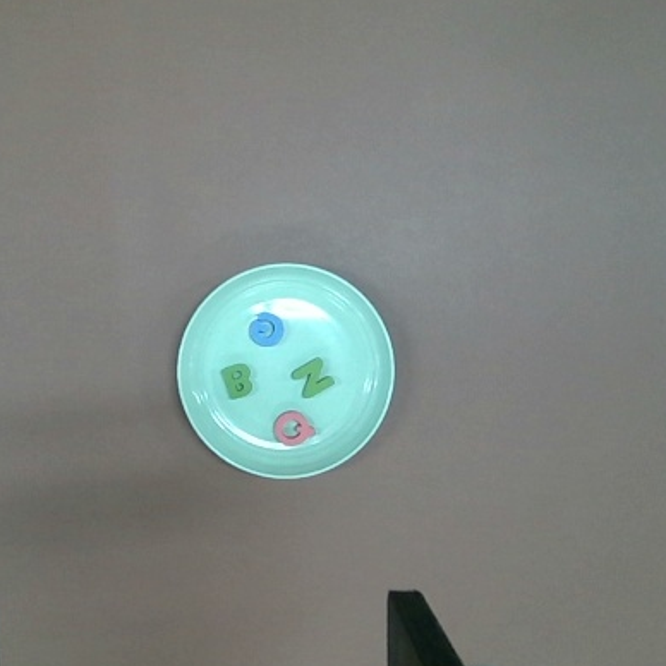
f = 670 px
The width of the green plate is 198 mm.
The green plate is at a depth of 628 mm.
